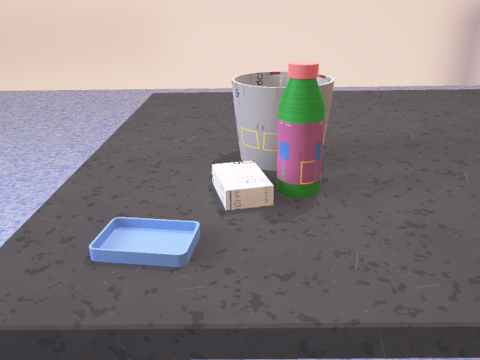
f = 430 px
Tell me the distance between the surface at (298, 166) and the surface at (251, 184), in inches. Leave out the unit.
2
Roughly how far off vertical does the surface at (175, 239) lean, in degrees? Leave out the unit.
90
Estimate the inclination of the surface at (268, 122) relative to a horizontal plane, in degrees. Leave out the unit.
84
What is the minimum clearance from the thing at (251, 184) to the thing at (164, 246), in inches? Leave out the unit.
2
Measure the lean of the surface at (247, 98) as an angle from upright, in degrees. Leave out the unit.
5
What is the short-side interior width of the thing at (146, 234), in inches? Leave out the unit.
2
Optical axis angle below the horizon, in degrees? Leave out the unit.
22
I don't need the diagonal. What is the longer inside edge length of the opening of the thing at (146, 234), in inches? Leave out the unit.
3
